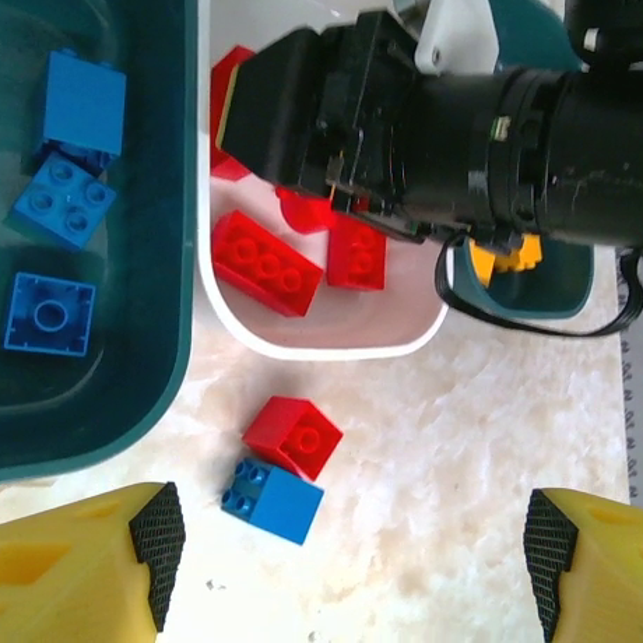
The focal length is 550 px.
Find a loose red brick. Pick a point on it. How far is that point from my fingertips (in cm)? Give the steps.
Where the fingertips would meet: at (354, 512), depth: about 9.4 cm
Loose red brick: at (292, 436), depth: about 29.0 cm
Ahead = object depth - fingertip depth = 29.0 - 9.4 = 19.6 cm
Right of the fingertips: about -3.1 cm
Down from the fingertips: about 3.1 cm
Total distance = sqrt(ahead^2 + right^2 + down^2) = sqrt(19.6^2 + (-3.1)^2 + 3.1^2) = 20.1 cm
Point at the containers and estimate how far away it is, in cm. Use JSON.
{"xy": [331, 347], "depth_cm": 28.2}
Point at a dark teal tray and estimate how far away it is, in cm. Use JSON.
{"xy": [185, 182], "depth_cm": 23.1}
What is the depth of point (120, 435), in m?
0.209
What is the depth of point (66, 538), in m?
0.071
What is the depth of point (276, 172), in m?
0.206
